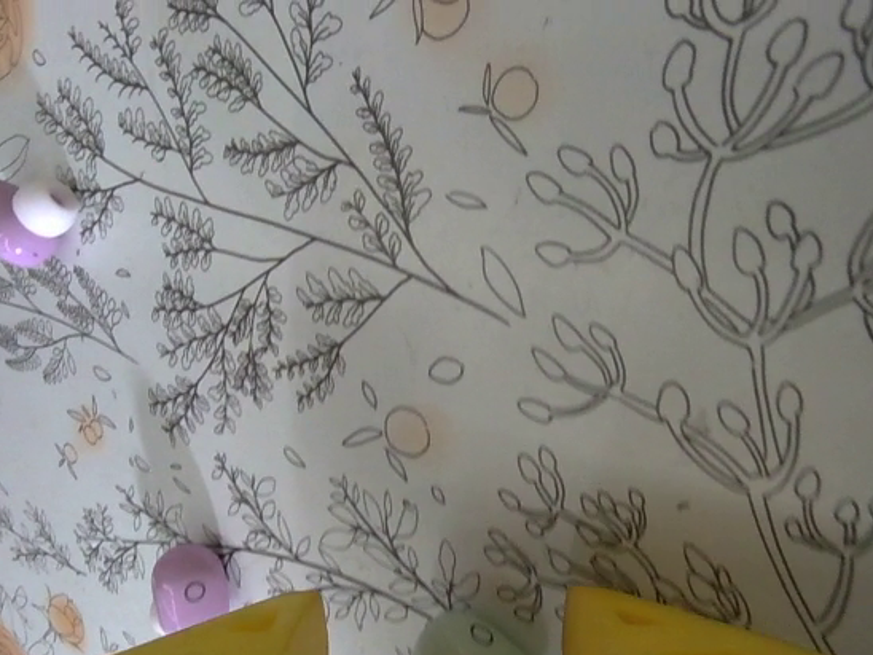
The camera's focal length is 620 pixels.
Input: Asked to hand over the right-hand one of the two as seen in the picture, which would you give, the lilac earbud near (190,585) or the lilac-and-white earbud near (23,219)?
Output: The lilac earbud.
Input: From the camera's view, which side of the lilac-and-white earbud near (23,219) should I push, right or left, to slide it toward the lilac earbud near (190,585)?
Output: Left.
